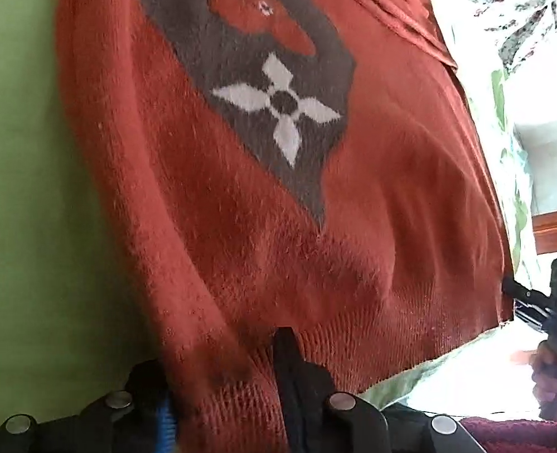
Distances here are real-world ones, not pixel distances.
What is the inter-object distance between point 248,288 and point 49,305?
0.070 metres

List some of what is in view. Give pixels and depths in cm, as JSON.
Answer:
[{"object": "rust-orange knit sweater", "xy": [266, 207], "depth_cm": 13.7}]

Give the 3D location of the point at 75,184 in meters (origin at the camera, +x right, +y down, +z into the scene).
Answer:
(-0.064, -0.014, 0.096)

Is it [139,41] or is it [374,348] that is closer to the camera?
[139,41]

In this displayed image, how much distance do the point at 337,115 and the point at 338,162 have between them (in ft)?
0.099

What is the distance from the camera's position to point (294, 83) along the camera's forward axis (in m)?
0.167

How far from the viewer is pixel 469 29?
0.622m

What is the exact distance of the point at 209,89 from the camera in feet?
0.430

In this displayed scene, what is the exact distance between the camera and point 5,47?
0.085 metres

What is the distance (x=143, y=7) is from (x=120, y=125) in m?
0.061

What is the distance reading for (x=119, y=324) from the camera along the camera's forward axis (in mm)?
97

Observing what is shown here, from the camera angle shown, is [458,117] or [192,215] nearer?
[192,215]

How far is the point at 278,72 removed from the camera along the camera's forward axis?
0.159m

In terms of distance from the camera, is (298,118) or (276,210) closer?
(276,210)

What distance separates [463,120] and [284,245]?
359mm

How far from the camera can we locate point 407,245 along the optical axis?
0.213 metres

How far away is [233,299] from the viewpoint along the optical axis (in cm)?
11.9

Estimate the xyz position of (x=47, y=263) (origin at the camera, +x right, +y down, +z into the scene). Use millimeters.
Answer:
(-69, 10, 86)
